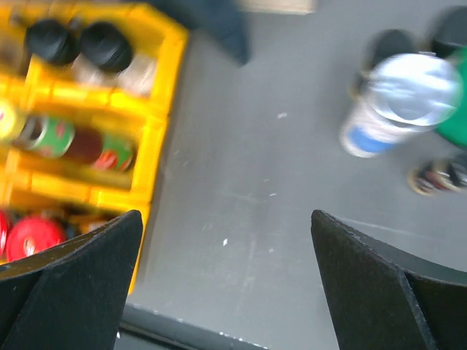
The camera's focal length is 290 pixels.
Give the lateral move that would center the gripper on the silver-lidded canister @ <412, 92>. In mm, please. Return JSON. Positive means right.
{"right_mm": 140}
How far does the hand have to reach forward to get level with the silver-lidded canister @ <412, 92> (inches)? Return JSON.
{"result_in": 4.2}
